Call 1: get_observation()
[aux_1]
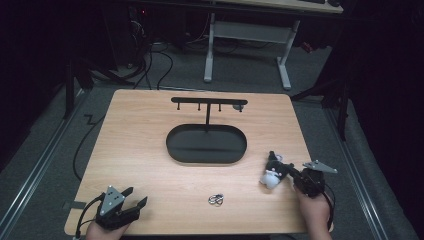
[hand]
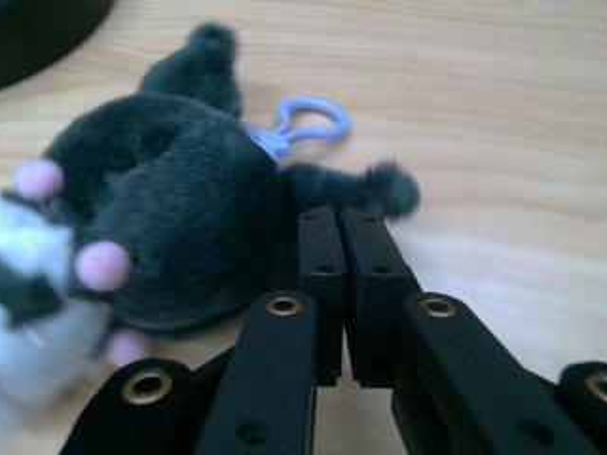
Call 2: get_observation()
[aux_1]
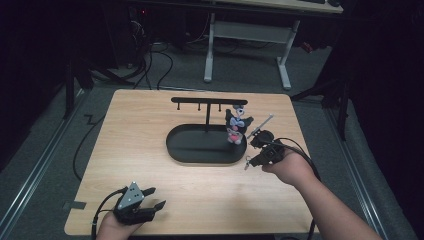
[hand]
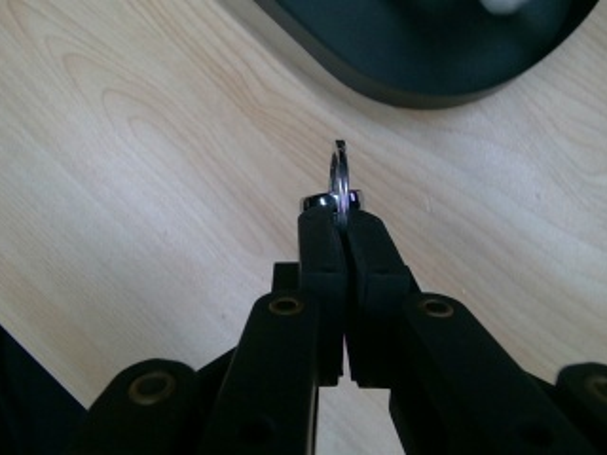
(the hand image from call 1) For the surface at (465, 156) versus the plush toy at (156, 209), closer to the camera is the plush toy at (156, 209).
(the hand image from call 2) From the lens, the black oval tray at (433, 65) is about 20.9cm away.
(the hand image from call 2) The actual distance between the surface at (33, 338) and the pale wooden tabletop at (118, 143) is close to 12.1cm.
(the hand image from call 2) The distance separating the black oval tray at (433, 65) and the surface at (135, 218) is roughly 17.7cm.
